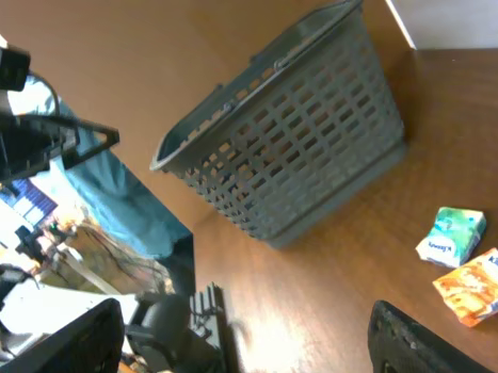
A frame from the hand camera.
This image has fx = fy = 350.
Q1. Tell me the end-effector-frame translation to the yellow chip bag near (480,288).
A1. 23.5cm right, 16.1cm down and 20.2cm forward

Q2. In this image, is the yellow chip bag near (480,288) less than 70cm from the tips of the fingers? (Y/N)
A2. Y

